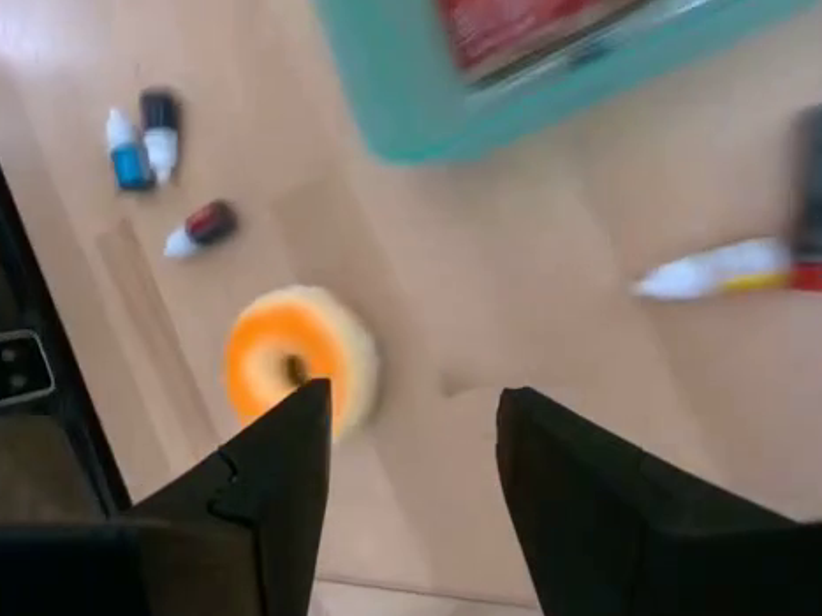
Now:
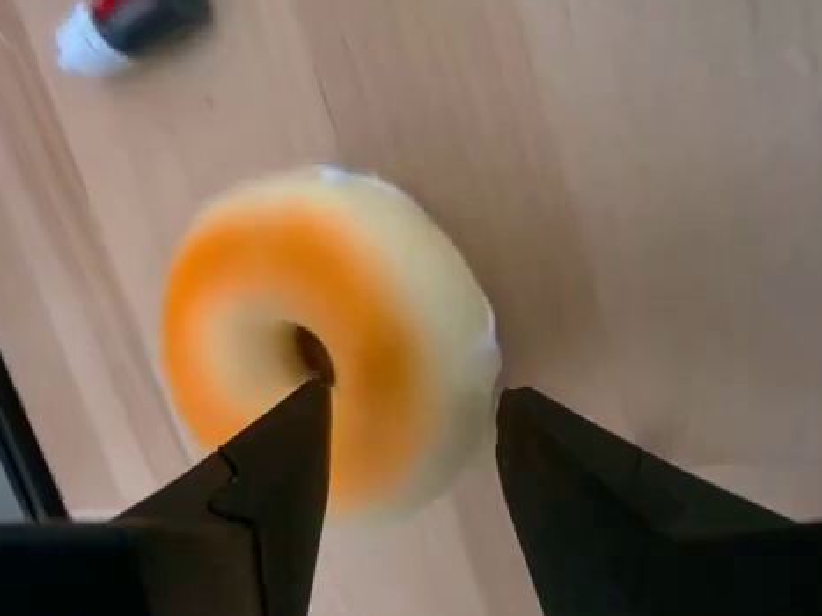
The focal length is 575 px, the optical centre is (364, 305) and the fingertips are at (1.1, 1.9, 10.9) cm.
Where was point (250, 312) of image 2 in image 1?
[266, 345]
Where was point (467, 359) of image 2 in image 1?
[366, 362]
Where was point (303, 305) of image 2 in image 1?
[295, 345]
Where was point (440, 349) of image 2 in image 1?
[356, 359]
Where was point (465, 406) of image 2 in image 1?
[368, 383]
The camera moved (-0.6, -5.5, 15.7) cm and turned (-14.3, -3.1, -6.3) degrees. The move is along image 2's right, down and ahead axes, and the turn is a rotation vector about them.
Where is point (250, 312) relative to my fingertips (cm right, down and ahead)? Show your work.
Match in image 1: (266, 345)
Lens distortion: small
Corrected for the turn = (266, 345) rotated by (14.3, 3.1, 6.3) degrees = (301, 191)
Shift in y = 191 - 312 = -121 px
Pixels from centre = 191 - 305 = -114 px
Depth = (focal length * move down - pixels from centre * move ahead) / shift = (575 * (-5.5) - (-114) * 15.7) / (-121) = (-3162.5 - (-1789.8)) / (-121) = -1372.7 / (-121) = 11.3 cm
Right of the camera = (x - centre x) * depth / focal length = (250 - 364) * 11.3 / 575 = -2.2 cm
Down from the camera = (y - centre y) * depth / focal length = (312 - 305) * 11.3 / 575 = 0.1 cm
Offset = (right, down, depth) - fingertips = (-2.2, 0.1, 11.3) - (1.1, 1.9, 10.9) = (-3.3, -1.8, 0.4) cm
Would the fingertips close on that exact spot? maybe
